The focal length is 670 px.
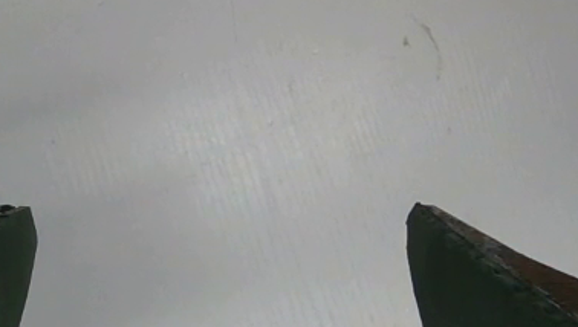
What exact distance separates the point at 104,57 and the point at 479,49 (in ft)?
0.76

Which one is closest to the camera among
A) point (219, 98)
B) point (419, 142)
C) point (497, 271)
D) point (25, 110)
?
point (497, 271)

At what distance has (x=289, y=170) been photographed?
397 millimetres

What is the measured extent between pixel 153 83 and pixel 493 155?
21.5cm

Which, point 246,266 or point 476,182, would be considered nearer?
point 246,266

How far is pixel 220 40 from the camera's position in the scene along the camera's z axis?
386mm

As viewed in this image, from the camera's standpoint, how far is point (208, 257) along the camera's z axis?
0.39m

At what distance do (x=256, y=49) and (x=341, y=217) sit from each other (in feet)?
0.37

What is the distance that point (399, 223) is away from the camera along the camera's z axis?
1.358 ft

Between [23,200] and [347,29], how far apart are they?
215 millimetres

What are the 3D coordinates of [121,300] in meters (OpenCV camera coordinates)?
(-0.096, 0.078, 0.374)

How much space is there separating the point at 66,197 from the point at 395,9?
22.6 centimetres

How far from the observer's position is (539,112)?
43.6 cm

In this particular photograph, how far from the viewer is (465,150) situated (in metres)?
0.42

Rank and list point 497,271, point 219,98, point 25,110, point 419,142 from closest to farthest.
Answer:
point 497,271 < point 25,110 < point 219,98 < point 419,142

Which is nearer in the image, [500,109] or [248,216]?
[248,216]

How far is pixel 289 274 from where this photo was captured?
1.304 feet

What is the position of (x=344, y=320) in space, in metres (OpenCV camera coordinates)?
(0.032, 0.093, 0.406)

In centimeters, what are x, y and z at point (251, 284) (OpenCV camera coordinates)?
(-2.3, 7.1, 39.2)

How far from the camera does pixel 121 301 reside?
374 mm

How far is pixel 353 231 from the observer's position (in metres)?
0.41

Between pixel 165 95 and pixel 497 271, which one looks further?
pixel 165 95

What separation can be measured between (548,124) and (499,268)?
0.36 metres
